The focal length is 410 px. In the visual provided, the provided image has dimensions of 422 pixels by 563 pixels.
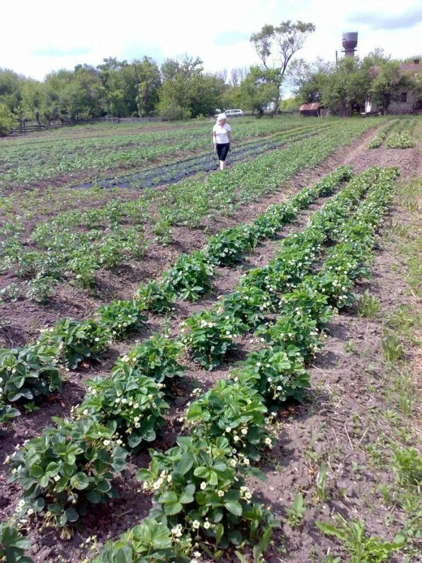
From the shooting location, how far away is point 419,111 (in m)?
60.3

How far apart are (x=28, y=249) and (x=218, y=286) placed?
3828mm

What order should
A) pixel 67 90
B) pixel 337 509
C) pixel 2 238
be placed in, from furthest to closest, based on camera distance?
pixel 67 90
pixel 2 238
pixel 337 509

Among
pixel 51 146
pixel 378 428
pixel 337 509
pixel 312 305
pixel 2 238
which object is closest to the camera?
pixel 337 509

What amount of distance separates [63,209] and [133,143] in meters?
18.0

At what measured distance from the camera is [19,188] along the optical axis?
1379 centimetres

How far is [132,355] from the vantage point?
12.2 ft

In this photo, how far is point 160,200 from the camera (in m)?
11.5

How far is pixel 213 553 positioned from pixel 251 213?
9078 mm

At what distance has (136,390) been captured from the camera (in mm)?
3211

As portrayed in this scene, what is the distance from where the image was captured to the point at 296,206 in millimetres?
10516

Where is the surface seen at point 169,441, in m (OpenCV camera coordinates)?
(-0.34, 1.31, 3.37)

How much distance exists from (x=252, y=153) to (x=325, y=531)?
21607mm

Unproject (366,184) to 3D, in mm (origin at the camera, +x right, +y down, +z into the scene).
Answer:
(4740, -2959, 12477)

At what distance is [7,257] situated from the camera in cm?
617

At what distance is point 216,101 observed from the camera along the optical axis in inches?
2581

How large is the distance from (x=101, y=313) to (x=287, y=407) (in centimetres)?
239

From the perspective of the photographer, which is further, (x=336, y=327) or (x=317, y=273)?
(x=317, y=273)

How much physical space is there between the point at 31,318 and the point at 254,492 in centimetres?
367

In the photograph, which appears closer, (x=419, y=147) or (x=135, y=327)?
(x=135, y=327)

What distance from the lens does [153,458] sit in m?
2.67

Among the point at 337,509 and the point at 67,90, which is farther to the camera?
the point at 67,90

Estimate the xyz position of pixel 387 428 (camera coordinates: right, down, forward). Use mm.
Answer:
(1497, 1246, 3477)
